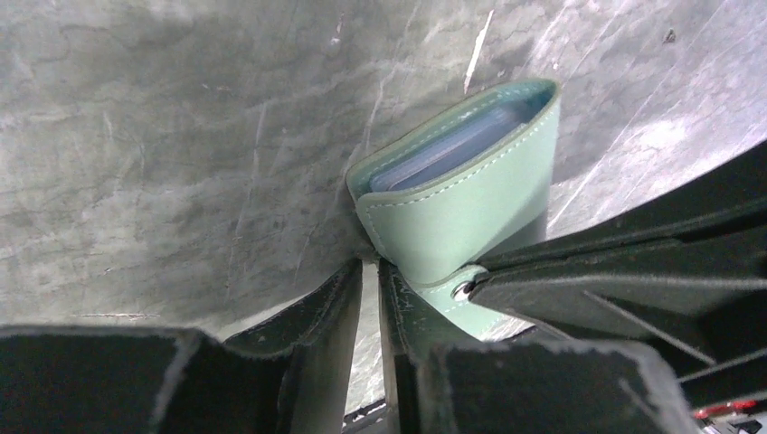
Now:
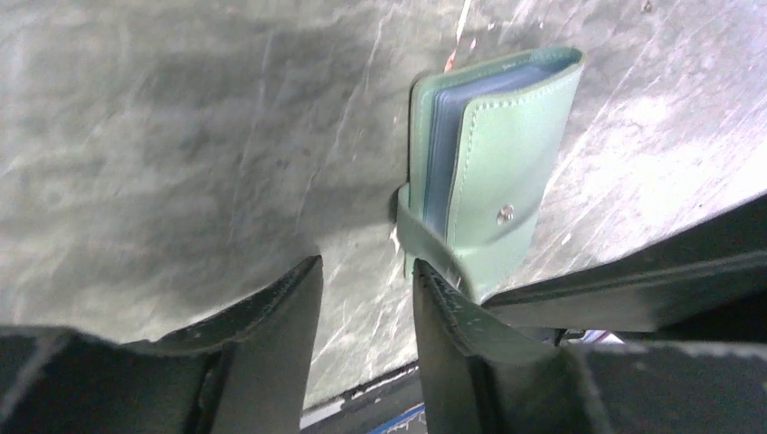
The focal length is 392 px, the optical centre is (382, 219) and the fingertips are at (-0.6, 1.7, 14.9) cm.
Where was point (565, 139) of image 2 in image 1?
[576, 170]
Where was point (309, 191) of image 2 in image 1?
[308, 246]
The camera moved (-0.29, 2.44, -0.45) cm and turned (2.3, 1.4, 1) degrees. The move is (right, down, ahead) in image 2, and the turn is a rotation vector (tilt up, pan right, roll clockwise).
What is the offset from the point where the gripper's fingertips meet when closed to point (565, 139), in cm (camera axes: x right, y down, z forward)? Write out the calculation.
In image 1: (576, 170)
Lens distortion: small
Without the rotation = (576, 170) rotated by (-2.3, -1.4, -1) degrees = (563, 183)
Disparity in y = 183 - 139 = 44 px
Pixels from centre = 183 - 219 = -36 px
Depth = (focal length * move down - pixels from centre * move ahead) / disparity = (392 * 2.44 - (-36) * (-0.45)) / 44 = (956.48 - 16.2) / 44 = 940.28 / 44 = 21.4 cm
Right of the camera = (x - centre x) * depth / focal length = (565 - 382) * 21.4 / 392 = 10.0 cm
Down from the camera = (y - centre y) * depth / focal length = (139 - 219) * 21.4 / 392 = -4.4 cm
From the fingertips = (right, down, depth) - fingertips = (10.0, -4.4, 21.4) - (-0.6, 1.7, 14.9) = (10.6, -6.1, 6.5) cm
Between the fingers? no
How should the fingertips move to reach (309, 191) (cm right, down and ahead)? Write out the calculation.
In image 1: (308, 246)
Lens distortion: small
Without the rotation = (308, 246) rotated by (-2.3, -1.4, -1) degrees = (298, 263)
Disparity in y = 263 - 191 = 72 px
Pixels from centre = 263 - 219 = 44 px
Depth = (focal length * move down - pixels from centre * move ahead) / disparity = (392 * 2.44 - 44 * (-0.45)) / 72 = (956.48 - (-19.8)) / 72 = 976.28 / 72 = 13.6 cm
Right of the camera = (x - centre x) * depth / focal length = (309 - 382) * 13.6 / 392 = -2.5 cm
Down from the camera = (y - centre y) * depth / focal length = (191 - 219) * 13.6 / 392 = -1.0 cm
From the fingertips = (right, down, depth) - fingertips = (-2.5, -1.0, 13.6) - (-0.6, 1.7, 14.9) = (-1.9, -2.7, -1.3) cm
Between the fingers? no
